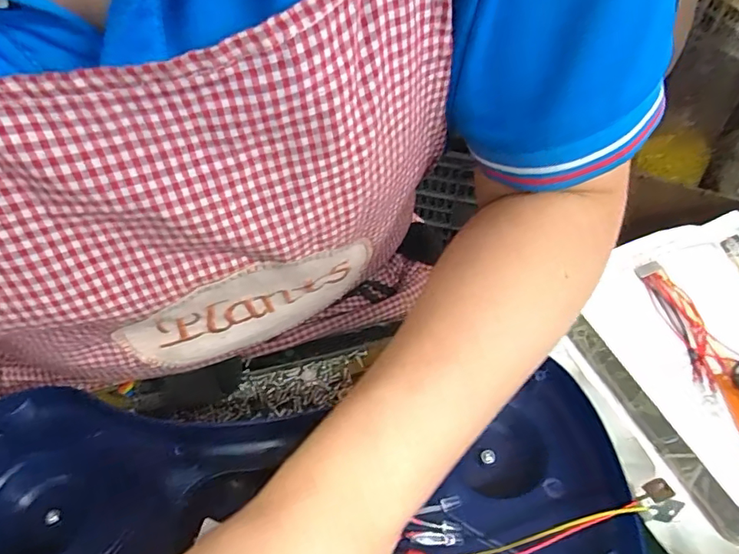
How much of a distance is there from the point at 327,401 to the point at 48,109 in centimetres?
22.9

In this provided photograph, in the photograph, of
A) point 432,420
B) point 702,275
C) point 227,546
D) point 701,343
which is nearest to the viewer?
point 227,546

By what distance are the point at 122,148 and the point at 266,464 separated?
0.191 metres

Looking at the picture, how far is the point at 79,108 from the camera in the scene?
146 millimetres

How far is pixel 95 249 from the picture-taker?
0.180 m

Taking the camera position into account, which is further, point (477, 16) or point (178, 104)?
point (477, 16)

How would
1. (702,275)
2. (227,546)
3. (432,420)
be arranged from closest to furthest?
(227,546) → (432,420) → (702,275)

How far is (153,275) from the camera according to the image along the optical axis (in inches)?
7.59

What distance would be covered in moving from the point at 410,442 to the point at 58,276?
144 mm

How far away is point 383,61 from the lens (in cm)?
17.6

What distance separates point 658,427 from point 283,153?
27.7cm

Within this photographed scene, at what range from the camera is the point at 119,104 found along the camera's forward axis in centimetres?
14.8

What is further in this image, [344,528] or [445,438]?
[445,438]

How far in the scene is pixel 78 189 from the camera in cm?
15.7

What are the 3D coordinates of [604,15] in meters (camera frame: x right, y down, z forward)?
(0.085, -0.095, 0.186)

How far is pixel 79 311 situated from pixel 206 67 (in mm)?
106

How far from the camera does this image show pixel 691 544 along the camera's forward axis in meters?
0.250

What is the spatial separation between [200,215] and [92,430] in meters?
0.171

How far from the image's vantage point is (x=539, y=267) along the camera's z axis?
22.7cm

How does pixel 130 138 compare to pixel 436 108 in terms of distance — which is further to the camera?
pixel 436 108

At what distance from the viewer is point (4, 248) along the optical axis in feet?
0.536

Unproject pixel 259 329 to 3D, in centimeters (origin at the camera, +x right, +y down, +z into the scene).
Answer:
(-6.2, 3.0, 28.0)

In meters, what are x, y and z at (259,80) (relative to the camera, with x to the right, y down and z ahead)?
(-0.034, -0.061, 0.153)
